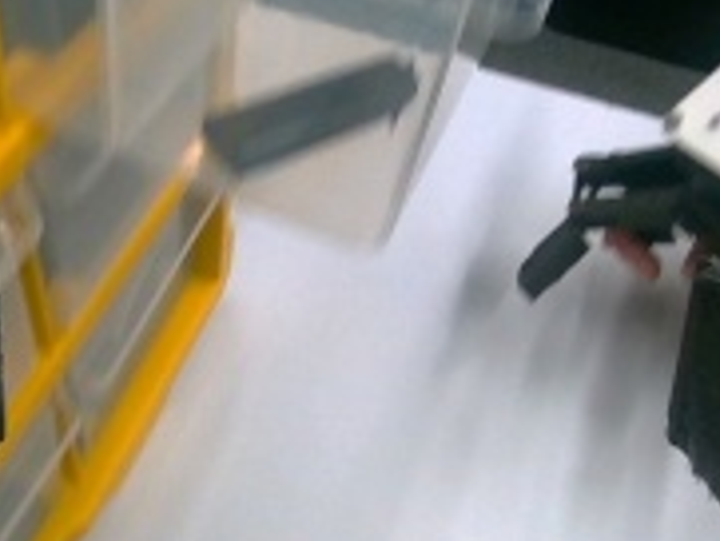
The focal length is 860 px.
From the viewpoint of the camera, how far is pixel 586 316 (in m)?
0.482

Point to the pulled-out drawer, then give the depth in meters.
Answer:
(375, 9), 0.146 meters

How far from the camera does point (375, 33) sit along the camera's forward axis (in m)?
0.150

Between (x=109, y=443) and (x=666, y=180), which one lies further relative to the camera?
(x=666, y=180)

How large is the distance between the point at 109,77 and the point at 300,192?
0.048 meters

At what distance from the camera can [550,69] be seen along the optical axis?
58.72 inches

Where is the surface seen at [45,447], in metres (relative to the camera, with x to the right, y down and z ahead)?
(-0.104, 0.059, 0.277)

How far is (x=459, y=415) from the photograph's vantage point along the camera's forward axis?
429mm

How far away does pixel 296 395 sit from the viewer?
0.421 metres

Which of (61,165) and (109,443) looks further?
(109,443)

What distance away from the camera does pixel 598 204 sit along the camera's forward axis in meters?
0.420

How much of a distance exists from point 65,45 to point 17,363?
0.116 meters

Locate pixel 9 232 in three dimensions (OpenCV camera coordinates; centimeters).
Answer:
(-8.9, -1.0, 21.1)

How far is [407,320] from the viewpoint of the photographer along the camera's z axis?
462 millimetres

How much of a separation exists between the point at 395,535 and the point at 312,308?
12.7 cm

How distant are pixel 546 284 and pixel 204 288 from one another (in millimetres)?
167

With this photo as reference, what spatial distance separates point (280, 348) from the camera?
0.438 meters

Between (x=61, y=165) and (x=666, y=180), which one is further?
(x=666, y=180)
